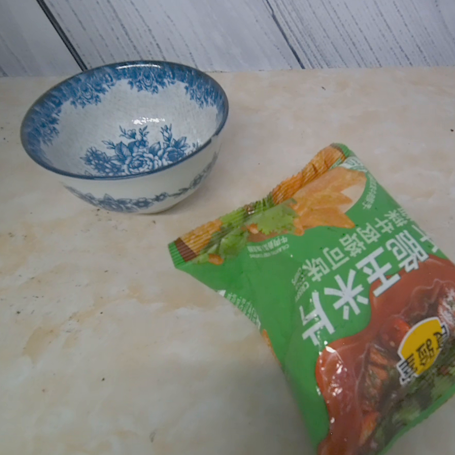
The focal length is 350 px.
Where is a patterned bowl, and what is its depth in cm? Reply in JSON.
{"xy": [123, 128], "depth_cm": 24.9}
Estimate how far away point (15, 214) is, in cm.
23.2
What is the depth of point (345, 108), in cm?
31.7
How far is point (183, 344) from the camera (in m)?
0.18
